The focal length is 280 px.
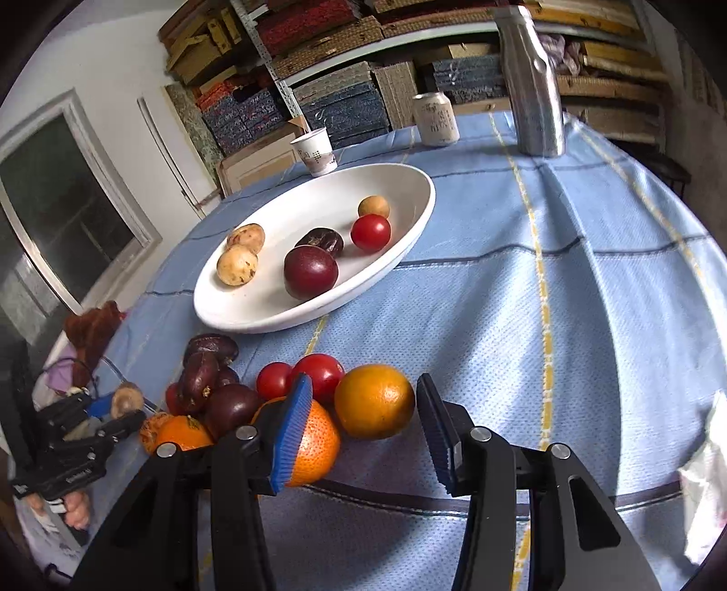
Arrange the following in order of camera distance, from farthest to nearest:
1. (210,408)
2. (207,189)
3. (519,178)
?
(207,189)
(519,178)
(210,408)

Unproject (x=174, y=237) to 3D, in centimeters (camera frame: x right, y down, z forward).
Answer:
(-104.1, -39.9, 123.0)

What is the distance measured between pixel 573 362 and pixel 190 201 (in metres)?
1.748

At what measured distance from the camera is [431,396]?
0.328ft

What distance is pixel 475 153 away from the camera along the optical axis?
32.6 cm

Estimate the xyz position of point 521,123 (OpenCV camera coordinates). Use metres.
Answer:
(0.202, -0.241, 0.261)

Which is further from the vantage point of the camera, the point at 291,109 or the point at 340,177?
the point at 291,109

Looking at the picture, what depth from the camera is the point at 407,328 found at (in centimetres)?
17.3

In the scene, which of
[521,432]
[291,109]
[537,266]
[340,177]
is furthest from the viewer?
[291,109]

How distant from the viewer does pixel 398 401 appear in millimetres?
113

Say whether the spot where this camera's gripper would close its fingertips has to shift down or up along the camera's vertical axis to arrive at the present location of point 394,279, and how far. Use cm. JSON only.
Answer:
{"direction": "up", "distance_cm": 6.0}

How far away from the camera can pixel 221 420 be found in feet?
0.443

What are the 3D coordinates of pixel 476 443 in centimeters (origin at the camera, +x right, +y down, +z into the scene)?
(3.3, 3.9, 7.1)

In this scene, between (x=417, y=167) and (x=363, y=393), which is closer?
(x=363, y=393)

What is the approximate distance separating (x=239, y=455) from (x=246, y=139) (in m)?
1.760

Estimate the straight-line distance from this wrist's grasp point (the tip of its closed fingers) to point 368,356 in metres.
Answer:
0.042

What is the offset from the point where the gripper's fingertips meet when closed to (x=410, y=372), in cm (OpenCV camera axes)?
(2.4, -0.2, 2.3)

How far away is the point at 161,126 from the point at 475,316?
179.7 cm

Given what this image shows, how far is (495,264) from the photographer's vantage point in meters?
0.176

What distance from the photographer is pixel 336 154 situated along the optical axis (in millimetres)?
533

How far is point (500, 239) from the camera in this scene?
0.628 feet

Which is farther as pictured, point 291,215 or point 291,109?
point 291,109

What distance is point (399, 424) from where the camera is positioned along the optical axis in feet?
0.372

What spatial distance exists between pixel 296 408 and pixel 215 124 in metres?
1.874

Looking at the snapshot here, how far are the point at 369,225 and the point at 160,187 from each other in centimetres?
154.4

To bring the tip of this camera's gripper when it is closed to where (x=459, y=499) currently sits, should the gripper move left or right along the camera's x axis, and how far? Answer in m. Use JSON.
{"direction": "right", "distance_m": 0.040}

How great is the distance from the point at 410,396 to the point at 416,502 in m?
0.050
